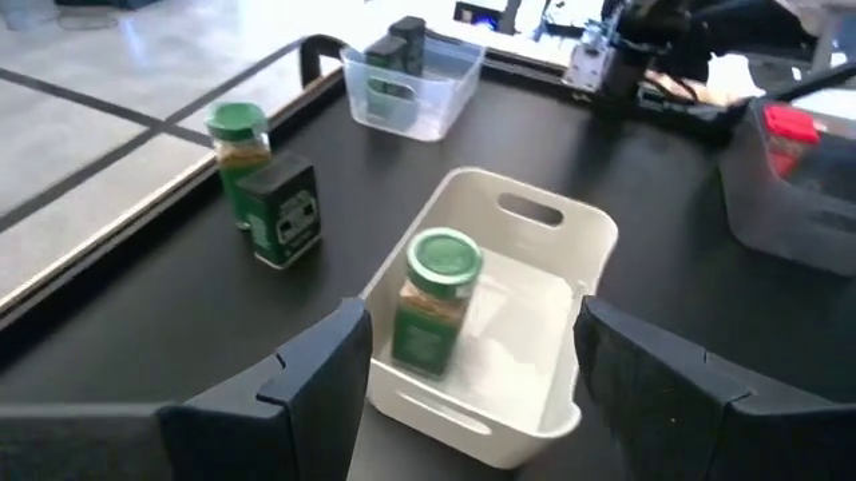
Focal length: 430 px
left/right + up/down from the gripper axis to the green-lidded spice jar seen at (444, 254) Left: 0.003 m; down: 0.036 m.
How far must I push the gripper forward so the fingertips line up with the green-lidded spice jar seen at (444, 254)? Roughly 0.139 m.
